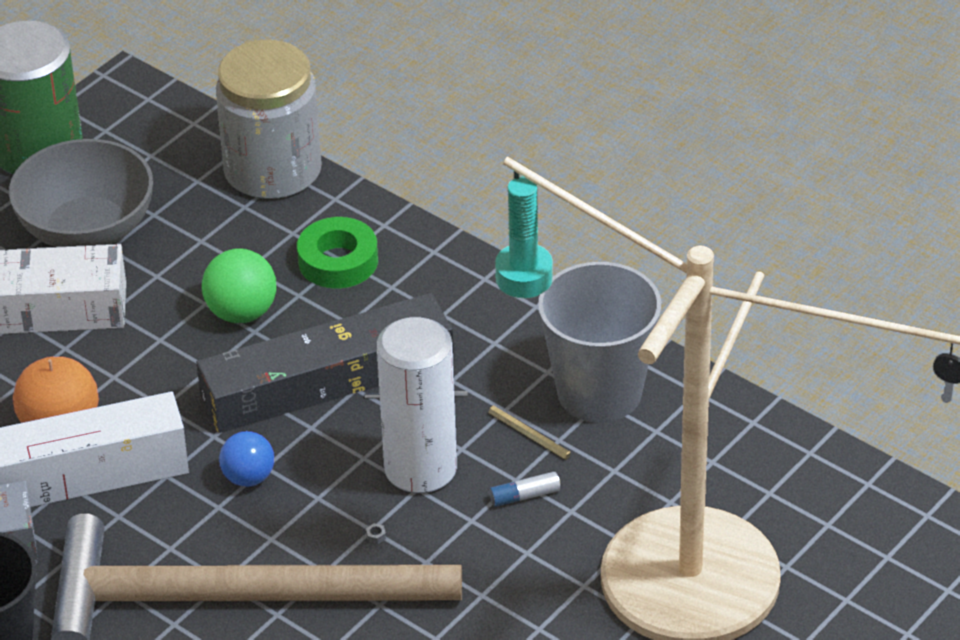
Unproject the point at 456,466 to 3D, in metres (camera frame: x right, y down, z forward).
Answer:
(-0.017, 0.107, 2.430)

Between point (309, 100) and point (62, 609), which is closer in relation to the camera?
point (62, 609)

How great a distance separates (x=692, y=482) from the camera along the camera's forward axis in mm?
2268

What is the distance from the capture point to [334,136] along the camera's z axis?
160.06 inches

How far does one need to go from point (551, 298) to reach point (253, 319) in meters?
0.244

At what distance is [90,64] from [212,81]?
0.528ft

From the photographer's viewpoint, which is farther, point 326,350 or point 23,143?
point 23,143

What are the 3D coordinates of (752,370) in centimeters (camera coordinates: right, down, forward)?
(30.9, 5.7, 375.2)

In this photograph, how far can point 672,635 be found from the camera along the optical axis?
2.299 meters

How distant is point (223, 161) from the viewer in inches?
104.80

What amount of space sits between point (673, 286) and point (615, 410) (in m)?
1.408

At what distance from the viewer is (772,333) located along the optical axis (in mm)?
3795

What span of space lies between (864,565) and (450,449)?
30.9cm

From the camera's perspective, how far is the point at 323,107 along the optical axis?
161.66 inches

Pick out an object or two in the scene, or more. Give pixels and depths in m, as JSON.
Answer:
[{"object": "can", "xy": [417, 404], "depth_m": 2.351}, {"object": "battery", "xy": [524, 489], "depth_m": 2.402}]

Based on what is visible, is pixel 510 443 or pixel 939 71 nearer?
pixel 510 443

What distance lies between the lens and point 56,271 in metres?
2.540

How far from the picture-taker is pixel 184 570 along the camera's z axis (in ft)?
7.661
